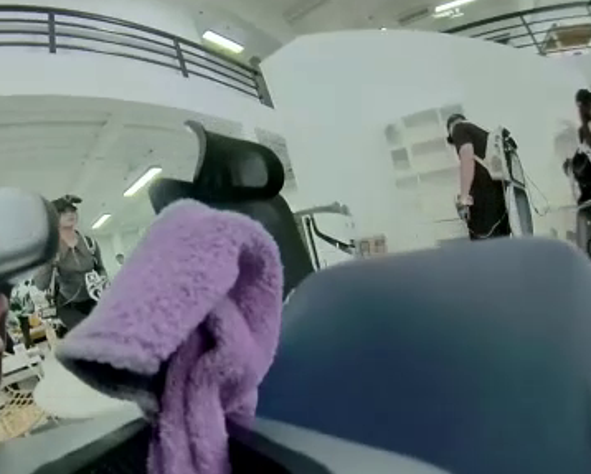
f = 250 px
Which is farther away in this picture, the spot at [268, 207] or the spot at [269, 111]? Answer: The spot at [269, 111]
How long would a straight line from the spot at [213, 197] to the spot at [189, 83] be? Round it. Answer: Approximately 2.4 meters
What distance separates the spot at [339, 134] from the spot at [268, 207]? Round it. Answer: Approximately 2.7 meters
Kindly provide the distance between the spot at [4, 156] and the spot at [258, 194]. Round it. Answer: Approximately 2.9 meters
depth check: the spot at [339, 134] beyond the spot at [189, 83]? Answer: Yes
Is the spot at [258, 194] nearer to the camera than the spot at [4, 156], or the other way round? Answer: The spot at [258, 194]
0.9 meters: is the spot at [213, 197] farther than that from the camera? Answer: No
